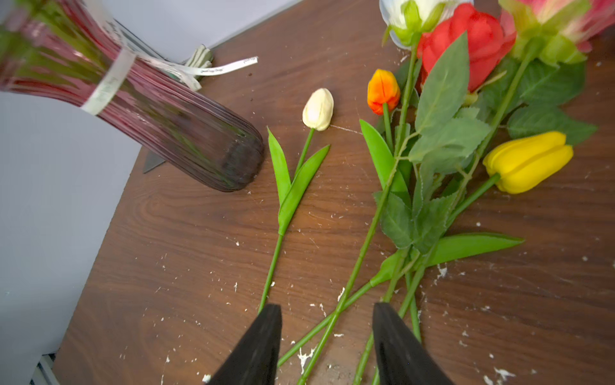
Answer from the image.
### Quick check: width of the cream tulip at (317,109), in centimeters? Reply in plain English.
In reality, the cream tulip at (317,109) is 3.4 centimeters wide.

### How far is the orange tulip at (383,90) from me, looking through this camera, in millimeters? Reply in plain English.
Measured from the camera, the orange tulip at (383,90) is 212 millimeters away.

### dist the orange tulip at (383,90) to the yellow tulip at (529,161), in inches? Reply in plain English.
The direct distance between the orange tulip at (383,90) and the yellow tulip at (529,161) works out to 5.0 inches.

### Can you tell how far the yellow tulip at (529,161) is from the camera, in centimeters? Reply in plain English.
The yellow tulip at (529,161) sits 14.2 centimeters from the camera.

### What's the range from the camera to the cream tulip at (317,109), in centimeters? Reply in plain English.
Along the camera's viewing axis, the cream tulip at (317,109) is 25.7 centimeters out.

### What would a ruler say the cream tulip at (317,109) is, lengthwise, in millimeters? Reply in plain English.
Measured end to end, the cream tulip at (317,109) is approximately 48 millimeters.

